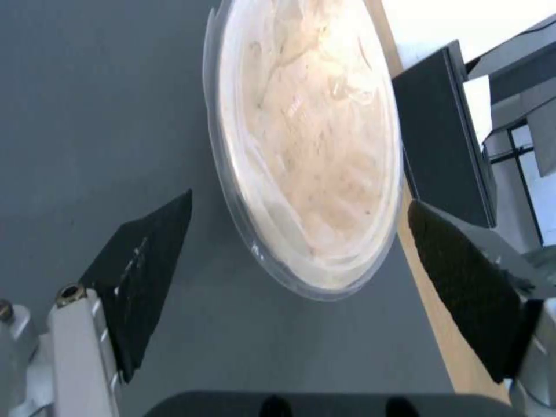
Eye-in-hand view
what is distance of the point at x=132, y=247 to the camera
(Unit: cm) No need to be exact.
9 cm.
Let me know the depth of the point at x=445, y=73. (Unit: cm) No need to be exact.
36 cm.
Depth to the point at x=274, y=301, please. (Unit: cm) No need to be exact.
20 cm.
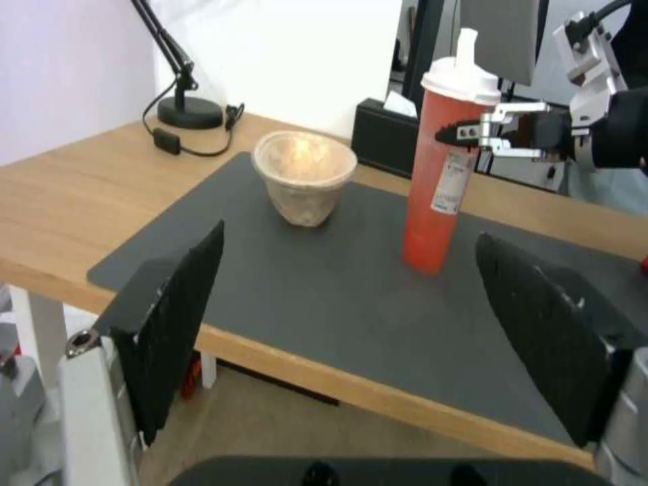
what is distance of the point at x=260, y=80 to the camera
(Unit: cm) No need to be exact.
91 cm.
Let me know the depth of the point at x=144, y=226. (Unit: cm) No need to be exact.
41 cm.
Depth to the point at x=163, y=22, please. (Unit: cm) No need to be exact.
92 cm.
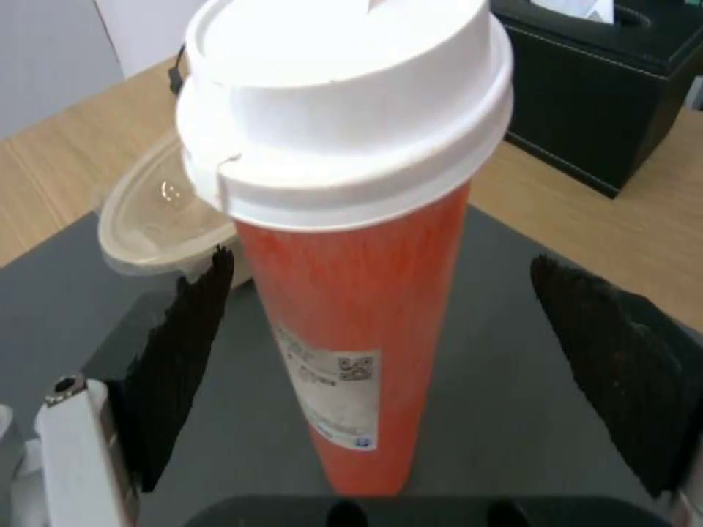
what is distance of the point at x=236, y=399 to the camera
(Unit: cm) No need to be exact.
24 cm.
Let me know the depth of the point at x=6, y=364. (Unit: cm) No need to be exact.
28 cm.
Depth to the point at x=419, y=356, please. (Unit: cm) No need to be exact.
12 cm.
